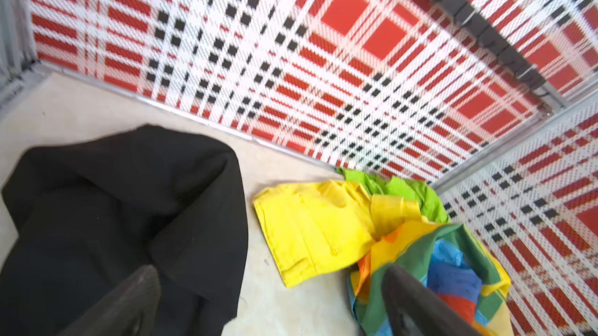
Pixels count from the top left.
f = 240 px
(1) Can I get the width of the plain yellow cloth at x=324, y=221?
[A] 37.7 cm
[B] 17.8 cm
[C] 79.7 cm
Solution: B
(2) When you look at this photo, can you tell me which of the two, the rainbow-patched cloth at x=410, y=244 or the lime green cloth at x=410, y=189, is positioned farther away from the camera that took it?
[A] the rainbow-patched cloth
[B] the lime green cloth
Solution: B
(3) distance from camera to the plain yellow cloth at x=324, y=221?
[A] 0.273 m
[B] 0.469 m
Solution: B
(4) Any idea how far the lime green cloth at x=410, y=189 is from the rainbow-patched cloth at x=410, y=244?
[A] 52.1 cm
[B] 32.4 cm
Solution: B
